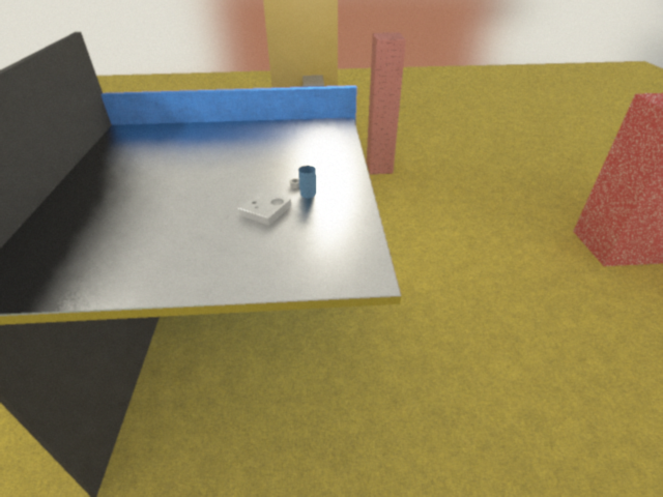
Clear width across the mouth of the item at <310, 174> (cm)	5 centimeters
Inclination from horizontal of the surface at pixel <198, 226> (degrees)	0°
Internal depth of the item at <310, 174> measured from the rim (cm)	8 centimeters
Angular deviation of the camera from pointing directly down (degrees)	51°
